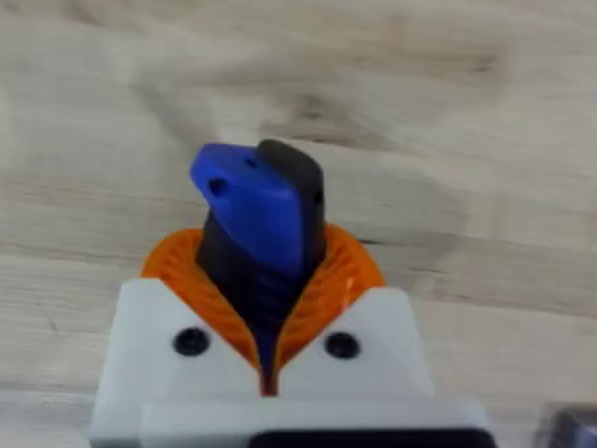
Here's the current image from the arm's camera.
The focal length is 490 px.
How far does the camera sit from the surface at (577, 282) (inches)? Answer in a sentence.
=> The range from the camera to the surface at (577, 282) is 14.1 inches.
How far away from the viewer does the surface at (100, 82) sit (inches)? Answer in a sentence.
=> The z-distance from the camera to the surface at (100, 82) is 11.0 inches.
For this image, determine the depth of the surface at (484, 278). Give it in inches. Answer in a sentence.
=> The distance between the lens and the surface at (484, 278) is 13.6 inches.
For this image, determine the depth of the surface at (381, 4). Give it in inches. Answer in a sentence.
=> The picture puts the surface at (381, 4) at a depth of 11.7 inches.
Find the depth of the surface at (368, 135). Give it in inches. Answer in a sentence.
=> The surface at (368, 135) lies at roughly 12.3 inches from the camera.
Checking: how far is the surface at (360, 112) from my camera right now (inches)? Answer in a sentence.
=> Along the camera's viewing axis, the surface at (360, 112) is 12.2 inches out.
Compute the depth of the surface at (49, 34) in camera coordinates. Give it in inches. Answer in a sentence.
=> The distance from the camera to the surface at (49, 34) is 10.6 inches.
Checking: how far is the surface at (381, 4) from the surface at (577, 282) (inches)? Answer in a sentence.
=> The actual distance between the surface at (381, 4) and the surface at (577, 282) is close to 9.1 inches.
